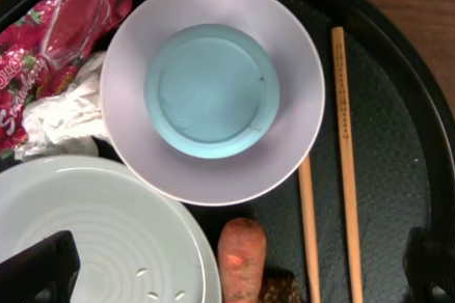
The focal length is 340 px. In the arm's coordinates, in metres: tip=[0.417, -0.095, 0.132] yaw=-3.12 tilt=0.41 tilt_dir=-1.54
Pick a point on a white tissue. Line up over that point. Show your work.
White tissue: at (61, 122)
Going straight down, the gripper lands at: (243, 179)
Offset right in the image ≈ -0.107 m
Offset up in the image ≈ 0.031 m
Image right, in the arm's axes = (cos(yaw), sin(yaw)) = (cos(-3.12), sin(-3.12)) = (-1.000, -0.022)
Image up, in the arm's axes = (-sin(yaw), cos(yaw)) = (0.022, -1.000)
Move = offset right × image right + offset up × image up = -0.107 × (-1.000, -0.022) + 0.031 × (0.022, -1.000) = (0.108, -0.029) m
Target = tip + move = (0.417, -0.095) + (0.108, -0.029) = (0.525, -0.124) m
Length of the move = √(0.108² + (-0.029)²) = 0.112 m
Lined up before moving (within 0.02 m)? 0.112 ≥ 0.02, so no
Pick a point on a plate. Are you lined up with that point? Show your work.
Plate: at (150, 268)
Going straight down, the gripper lands at: (243, 179)
Offset right in the image ≈ -0.062 m
Offset up in the image ≈ -0.067 m
Image right, in the arm's axes = (cos(yaw), sin(yaw)) = (cos(-3.12), sin(-3.12)) = (-1.000, -0.022)
Image up, in the arm's axes = (-sin(yaw), cos(yaw)) = (0.022, -1.000)
Move = offset right × image right + offset up × image up = -0.062 × (-1.000, -0.022) + (-0.067) × (0.022, -1.000) = (0.061, 0.068) m
Target = tip + move = (0.417, -0.095) + (0.061, 0.068) = (0.478, -0.027) m
Length of the move = √(0.061² + 0.068²) = 0.091 m
Lined up (within 0.02 m)? 0.091 ≥ 0.02, so no
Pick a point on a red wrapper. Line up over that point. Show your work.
Red wrapper: at (27, 66)
Going straight down, the gripper lands at: (243, 179)
Offset right in the image ≈ -0.137 m
Offset up in the image ≈ 0.066 m
Image right, in the arm's axes = (cos(yaw), sin(yaw)) = (cos(-3.12), sin(-3.12)) = (-1.000, -0.022)
Image up, in the arm's axes = (-sin(yaw), cos(yaw)) = (0.022, -1.000)
Move = offset right × image right + offset up × image up = -0.137 × (-1.000, -0.022) + 0.066 × (0.022, -1.000) = (0.138, -0.063) m
Target = tip + move = (0.417, -0.095) + (0.138, -0.063) = (0.555, -0.158) m
Length of the move = √(0.138² + (-0.063)²) = 0.152 m
Lined up before moving (within 0.02 m)? 0.152 ≥ 0.02, so no
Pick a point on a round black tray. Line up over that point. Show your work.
Round black tray: at (412, 183)
Going straight down, the gripper lands at: (243, 179)
Offset right in the image ≈ 0.117 m
Offset up in the image ≈ -0.010 m
Image right, in the arm's axes = (cos(yaw), sin(yaw)) = (cos(-3.12), sin(-3.12)) = (-1.000, -0.022)
Image up, in the arm's axes = (-sin(yaw), cos(yaw)) = (0.022, -1.000)
Move = offset right × image right + offset up × image up = 0.117 × (-1.000, -0.022) + (-0.010) × (0.022, -1.000) = (-0.117, 0.007) m
Target = tip + move = (0.417, -0.095) + (-0.117, 0.007) = (0.300, -0.088) m
Length of the move = √((-0.117)² + 0.007²) = 0.117 m
Lined up before moving (within 0.02 m)? 0.117 ≥ 0.02, so no
